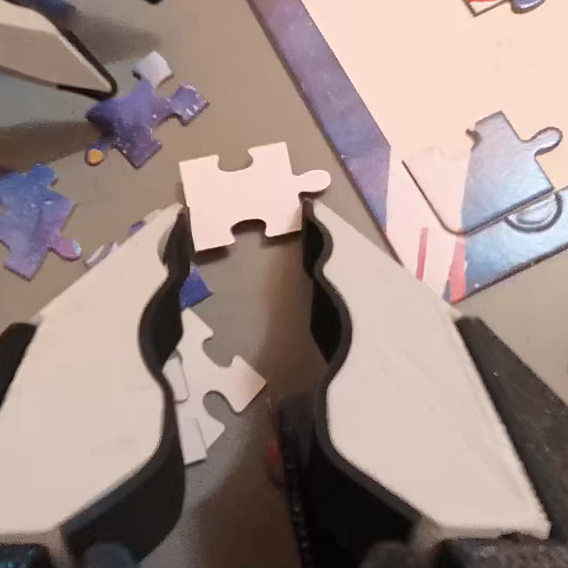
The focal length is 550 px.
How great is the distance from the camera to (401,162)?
0.519 feet

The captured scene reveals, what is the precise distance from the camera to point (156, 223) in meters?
0.12

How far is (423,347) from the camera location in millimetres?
90

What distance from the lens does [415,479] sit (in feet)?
0.23

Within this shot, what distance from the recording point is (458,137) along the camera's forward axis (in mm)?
158

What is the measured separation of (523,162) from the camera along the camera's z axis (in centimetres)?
15.5

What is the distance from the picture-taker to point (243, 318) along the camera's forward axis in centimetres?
15.3

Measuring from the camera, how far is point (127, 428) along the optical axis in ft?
0.24
